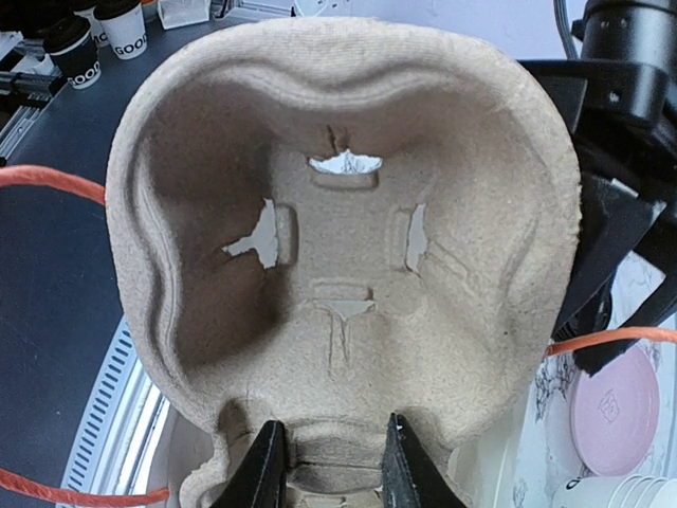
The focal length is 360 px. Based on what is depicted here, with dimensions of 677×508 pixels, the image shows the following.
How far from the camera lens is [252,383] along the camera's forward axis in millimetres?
95

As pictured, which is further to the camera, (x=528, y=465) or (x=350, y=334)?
(x=528, y=465)

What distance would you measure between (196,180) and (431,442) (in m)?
0.088

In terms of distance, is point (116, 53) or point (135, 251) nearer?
point (135, 251)

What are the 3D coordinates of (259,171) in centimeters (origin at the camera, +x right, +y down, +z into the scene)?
(-2.0, -2.2, 9.9)

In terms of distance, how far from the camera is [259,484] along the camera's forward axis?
0.063m

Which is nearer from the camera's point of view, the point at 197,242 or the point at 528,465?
the point at 197,242

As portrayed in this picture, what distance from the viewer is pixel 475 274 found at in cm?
8.6

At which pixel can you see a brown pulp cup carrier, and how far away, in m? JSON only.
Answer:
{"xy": [349, 212], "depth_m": 0.112}

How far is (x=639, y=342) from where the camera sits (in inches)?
16.60

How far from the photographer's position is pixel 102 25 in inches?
17.83

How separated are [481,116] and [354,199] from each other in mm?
51

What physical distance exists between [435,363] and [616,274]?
564mm

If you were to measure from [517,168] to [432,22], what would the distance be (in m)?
0.662

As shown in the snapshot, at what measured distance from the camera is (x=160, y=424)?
0.329 m

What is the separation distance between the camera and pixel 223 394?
8.9 cm

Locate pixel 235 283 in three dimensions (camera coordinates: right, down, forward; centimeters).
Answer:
(-2.7, 0.9, 10.1)

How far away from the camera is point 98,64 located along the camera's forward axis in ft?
1.643
